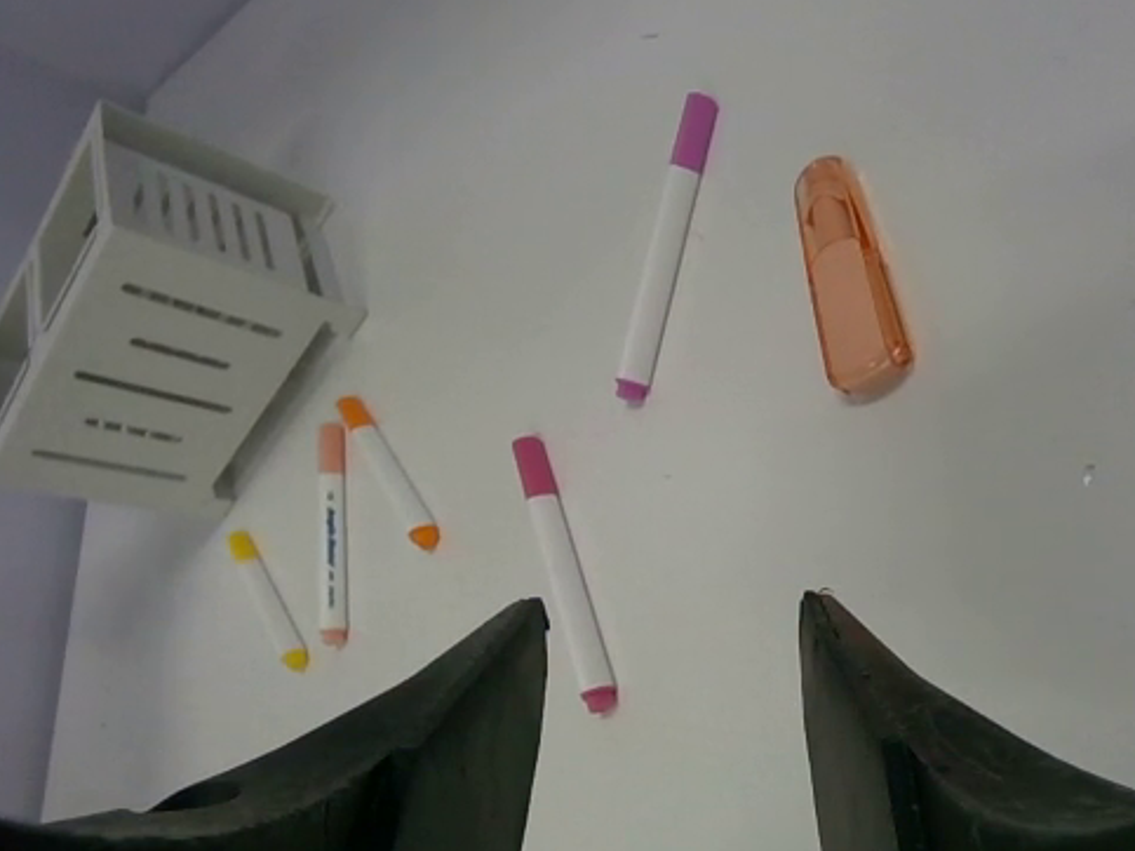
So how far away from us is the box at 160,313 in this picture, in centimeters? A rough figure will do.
46 centimeters
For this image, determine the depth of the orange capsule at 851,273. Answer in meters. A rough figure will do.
0.29 meters
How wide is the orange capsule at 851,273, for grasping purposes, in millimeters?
25 millimeters
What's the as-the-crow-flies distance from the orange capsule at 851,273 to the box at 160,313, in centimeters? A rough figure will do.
37 centimeters
